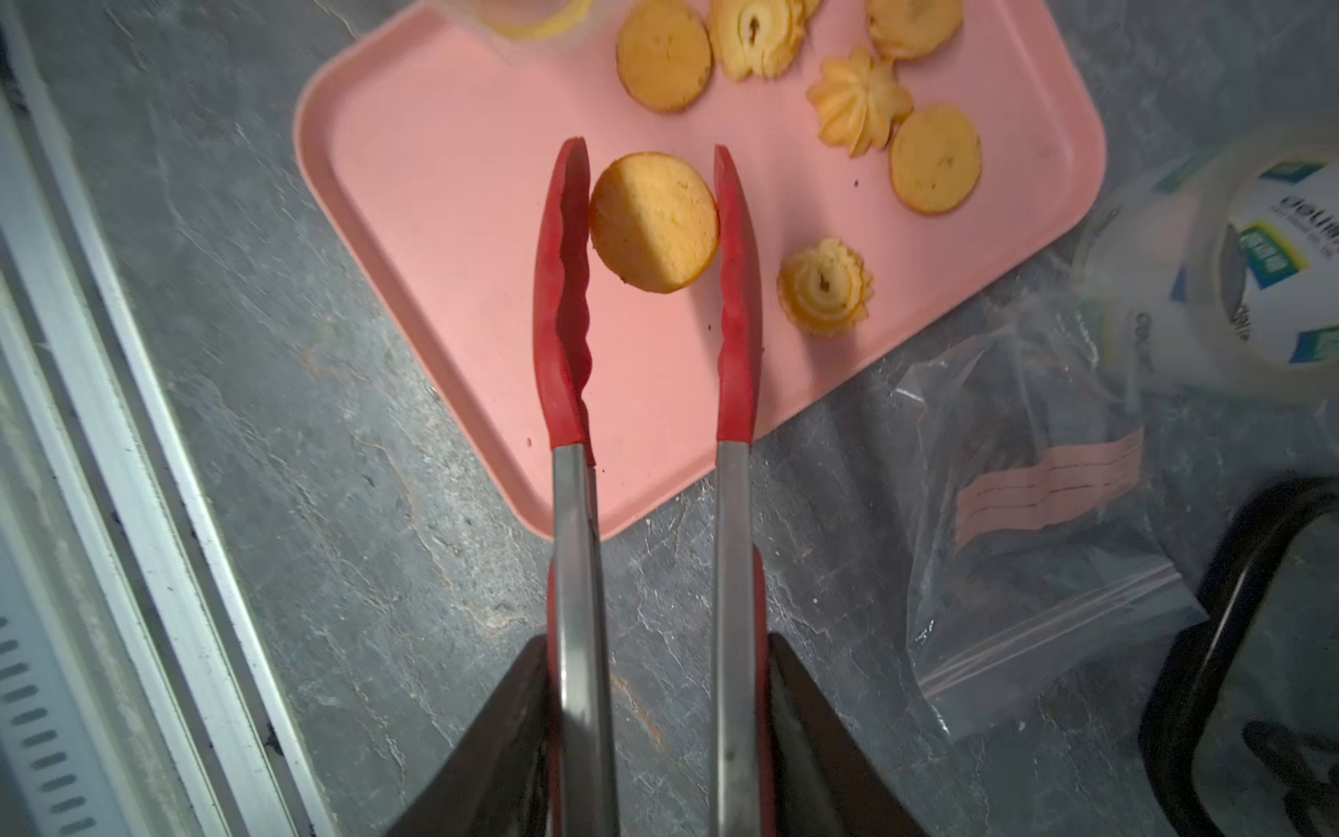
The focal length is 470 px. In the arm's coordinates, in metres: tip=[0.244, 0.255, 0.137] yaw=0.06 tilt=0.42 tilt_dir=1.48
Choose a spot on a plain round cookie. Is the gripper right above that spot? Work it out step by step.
Plain round cookie: at (653, 204)
Going straight down, the gripper lands at: (643, 513)
Gap right in the image ≈ -0.001 m
Gap up in the image ≈ 0.106 m
Image right, in the arm's axes = (cos(yaw), sin(yaw)) = (cos(0.06), sin(0.06)) = (0.998, 0.060)
Image up, in the arm's axes = (-sin(yaw), cos(yaw)) = (-0.060, 0.998)
Move = gap right · image right + gap up · image up = -0.001 · (0.998, 0.060) + 0.106 · (-0.060, 0.998) = (-0.007, 0.106) m
Target = tip + move = (0.244, 0.255) + (-0.007, 0.106) = (0.237, 0.361) m
Distance to move = √((-0.007)² + 0.106²) = 0.106 m
Lined up (within 0.02 m)? 0.106 ≥ 0.02, so no
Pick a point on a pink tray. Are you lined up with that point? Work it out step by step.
Pink tray: at (429, 129)
Going straight down, the gripper lands at: (643, 513)
Gap right in the image ≈ -0.096 m
Gap up in the image ≈ 0.156 m
Image right, in the arm's axes = (cos(yaw), sin(yaw)) = (cos(0.06), sin(0.06)) = (0.998, 0.060)
Image up, in the arm's axes = (-sin(yaw), cos(yaw)) = (-0.060, 0.998)
Move = gap right · image right + gap up · image up = -0.096 · (0.998, 0.060) + 0.156 · (-0.060, 0.998) = (-0.105, 0.150) m
Target = tip + move = (0.244, 0.255) + (-0.105, 0.150) = (0.139, 0.405) m
Distance to move = √((-0.105)² + 0.150²) = 0.183 m
Lined up (within 0.02 m)? 0.183 ≥ 0.02, so no
